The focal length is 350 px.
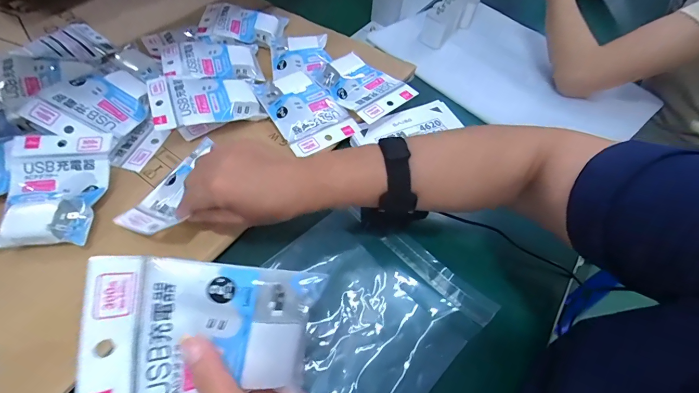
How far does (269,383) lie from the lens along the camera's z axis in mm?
221

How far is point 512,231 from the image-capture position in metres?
0.379

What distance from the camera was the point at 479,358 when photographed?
0.310m

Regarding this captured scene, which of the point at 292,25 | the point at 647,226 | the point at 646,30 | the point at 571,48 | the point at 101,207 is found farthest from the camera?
the point at 292,25

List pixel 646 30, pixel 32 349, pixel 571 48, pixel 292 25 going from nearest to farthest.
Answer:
pixel 32 349 → pixel 646 30 → pixel 571 48 → pixel 292 25

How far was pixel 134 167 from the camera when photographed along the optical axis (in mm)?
418

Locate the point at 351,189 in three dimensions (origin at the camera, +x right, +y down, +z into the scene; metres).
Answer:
(0.002, -0.006, 0.317)

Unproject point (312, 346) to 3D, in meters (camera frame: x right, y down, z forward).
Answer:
(-0.035, 0.142, 0.327)

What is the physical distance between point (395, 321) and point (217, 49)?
448mm

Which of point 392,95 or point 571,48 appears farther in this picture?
point 571,48

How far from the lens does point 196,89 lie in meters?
0.438

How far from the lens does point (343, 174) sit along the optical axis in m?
0.322

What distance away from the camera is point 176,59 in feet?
1.596

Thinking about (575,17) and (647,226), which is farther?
(575,17)

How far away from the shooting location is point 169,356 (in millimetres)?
211

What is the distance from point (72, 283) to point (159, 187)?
0.393ft

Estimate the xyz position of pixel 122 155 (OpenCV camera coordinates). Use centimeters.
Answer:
(-27.7, -5.0, 42.4)

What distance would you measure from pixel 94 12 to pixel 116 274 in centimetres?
78.1

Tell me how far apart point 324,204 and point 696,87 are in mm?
573

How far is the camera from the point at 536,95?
1.885ft

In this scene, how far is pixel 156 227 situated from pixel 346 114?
0.874ft

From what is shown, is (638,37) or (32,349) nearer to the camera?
(32,349)

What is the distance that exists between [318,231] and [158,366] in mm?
207
